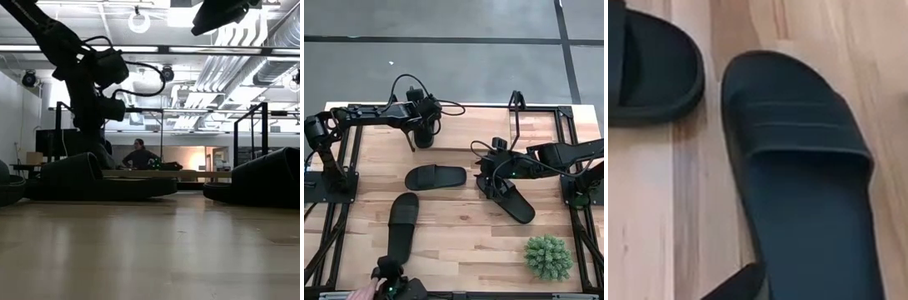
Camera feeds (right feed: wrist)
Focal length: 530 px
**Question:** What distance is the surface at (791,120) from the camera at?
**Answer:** Roughly 0.354 metres from the viewpoint.

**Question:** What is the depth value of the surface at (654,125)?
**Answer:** 0.407 metres from the camera.

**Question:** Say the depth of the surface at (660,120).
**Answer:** Close to 0.395 metres.

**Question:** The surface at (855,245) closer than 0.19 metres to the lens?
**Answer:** no

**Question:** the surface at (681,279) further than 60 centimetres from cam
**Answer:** no

